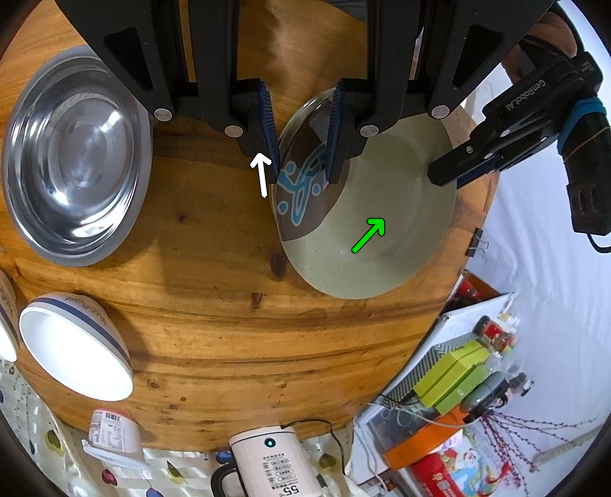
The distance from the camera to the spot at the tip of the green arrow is 17.3 cm.
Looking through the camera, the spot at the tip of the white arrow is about 9.5 cm away.
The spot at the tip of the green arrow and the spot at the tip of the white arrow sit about 11.2 cm from each other.
